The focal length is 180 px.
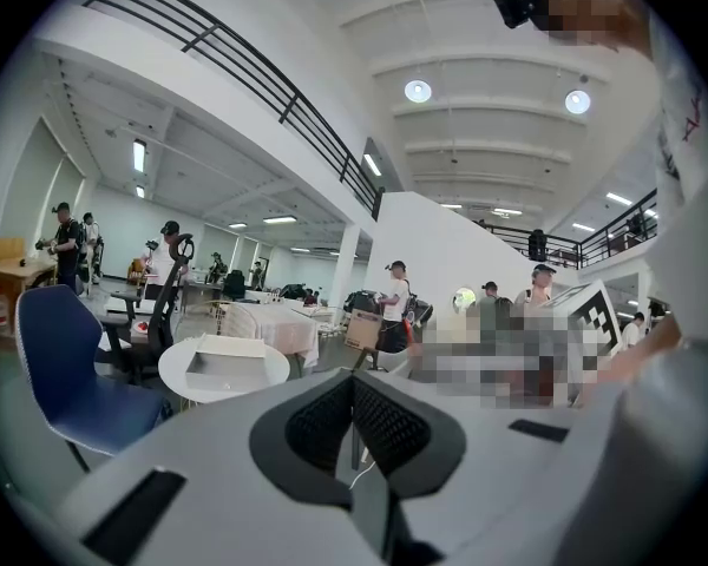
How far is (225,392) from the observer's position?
1.302 feet

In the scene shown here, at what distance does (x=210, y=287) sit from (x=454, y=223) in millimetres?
5632

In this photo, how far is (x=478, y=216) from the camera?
6.68 meters

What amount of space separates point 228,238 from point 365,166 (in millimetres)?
4611

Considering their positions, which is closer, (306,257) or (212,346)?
(212,346)

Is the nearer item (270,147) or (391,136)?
(270,147)

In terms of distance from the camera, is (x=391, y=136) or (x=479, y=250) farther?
(x=391, y=136)

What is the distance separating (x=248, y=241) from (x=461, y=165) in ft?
24.70

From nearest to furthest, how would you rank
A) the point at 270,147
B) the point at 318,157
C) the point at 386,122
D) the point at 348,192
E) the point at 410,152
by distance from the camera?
the point at 270,147
the point at 318,157
the point at 348,192
the point at 386,122
the point at 410,152

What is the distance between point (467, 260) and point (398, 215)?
1.89 m

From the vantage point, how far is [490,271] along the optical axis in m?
3.14

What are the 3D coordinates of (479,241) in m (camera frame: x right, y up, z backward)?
(2.662, 0.891, -3.291)

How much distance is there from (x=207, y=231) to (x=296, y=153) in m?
4.15

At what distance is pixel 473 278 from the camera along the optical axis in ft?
10.67

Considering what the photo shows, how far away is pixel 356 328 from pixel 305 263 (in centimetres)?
383.8

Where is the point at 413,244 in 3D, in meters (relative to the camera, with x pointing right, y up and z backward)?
(1.323, 0.854, -3.814)

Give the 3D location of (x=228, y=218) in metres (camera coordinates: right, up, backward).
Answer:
(-3.800, 1.963, -4.572)

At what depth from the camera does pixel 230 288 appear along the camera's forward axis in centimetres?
446.2

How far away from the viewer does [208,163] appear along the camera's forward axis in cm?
211.3

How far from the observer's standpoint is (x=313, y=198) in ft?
10.80

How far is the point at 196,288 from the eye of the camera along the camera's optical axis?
307.8 cm

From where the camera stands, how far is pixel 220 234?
4.51 m

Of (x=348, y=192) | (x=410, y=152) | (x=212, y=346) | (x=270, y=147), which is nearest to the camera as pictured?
(x=212, y=346)
